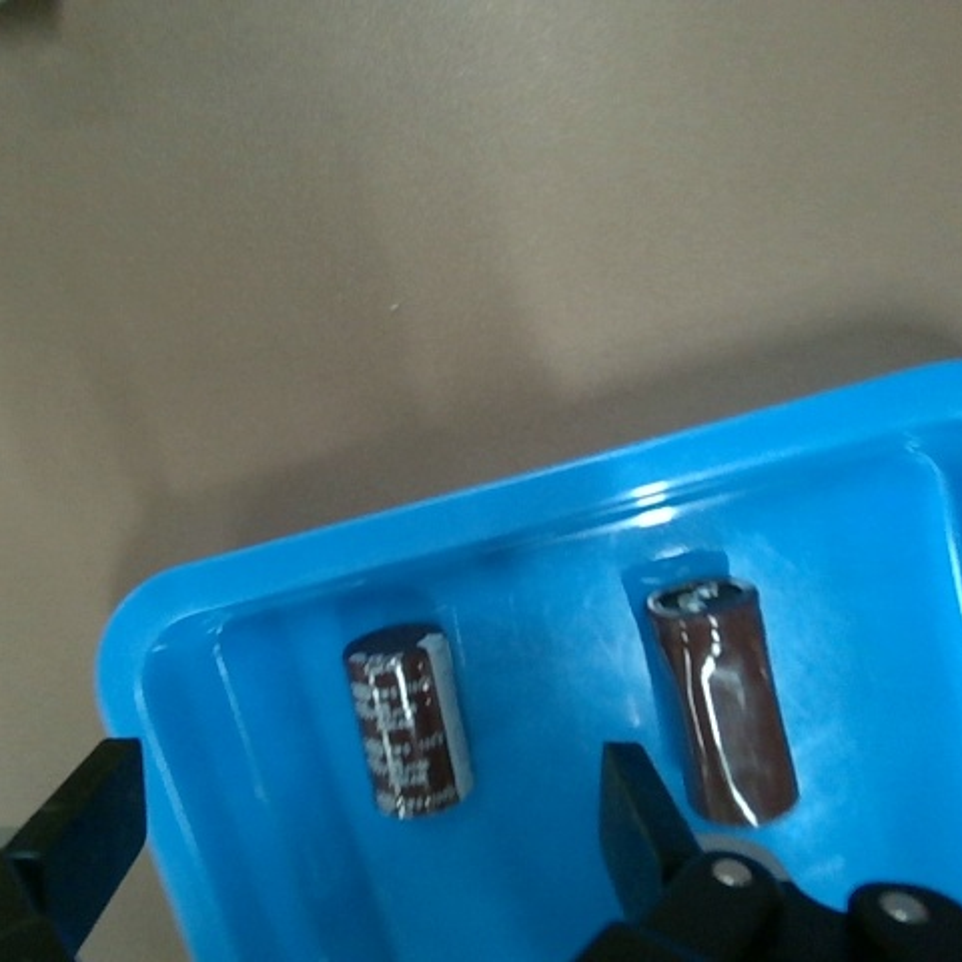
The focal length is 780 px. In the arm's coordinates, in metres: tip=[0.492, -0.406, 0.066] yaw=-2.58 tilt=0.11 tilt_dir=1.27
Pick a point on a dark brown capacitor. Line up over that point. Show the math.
Dark brown capacitor: pixel (399, 666)
Spot straight below the gripper: (396, 697)
Offset right in the picture ≈ 0.001 m
Offset up in the picture ≈ 0.009 m
Picture right, in the arm's axes = (cos(yaw), sin(yaw)) = (cos(-2.58), sin(-2.58)) = (-0.846, -0.533)
Picture up, in the arm's axes = (-sin(yaw), cos(yaw)) = (0.533, -0.846)
Move = offset right * picture right + offset up * picture up = 0.001 * (-0.846, -0.533) + 0.009 * (0.533, -0.846) = (0.004, -0.008) m
New position = tip + move = (0.492, -0.406) + (0.004, -0.008) = (0.496, -0.414) m
Distance to move = sqrt(0.004^2 + (-0.008)^2) = 0.009 m
Lined up before the move (within 0.02 m)? 0.009 < 0.02, so yes
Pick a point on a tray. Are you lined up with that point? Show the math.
Tray: pixel (884, 510)
Spot straight below the gripper: (396, 697)
Offset right in the picture ≈ 0.134 m
Offset up in the picture ≈ 0.046 m
Picture right, in the arm's axes = (cos(yaw), sin(yaw)) = (cos(-2.58), sin(-2.58)) = (-0.846, -0.533)
Picture up, in the arm's axes = (-sin(yaw), cos(yaw)) = (0.533, -0.846)
Move = offset right * picture right + offset up * picture up = 0.134 * (-0.846, -0.533) + 0.046 * (0.533, -0.846) = (-0.089, -0.110) m
New position = tip + move = (0.492, -0.406) + (-0.089, -0.110) = (0.403, -0.516) m
Distance to move = sqrt((-0.089)^2 + (-0.110)^2) = 0.141 m
Lined up (within 0.02 m)? 0.141 >= 0.02, so no
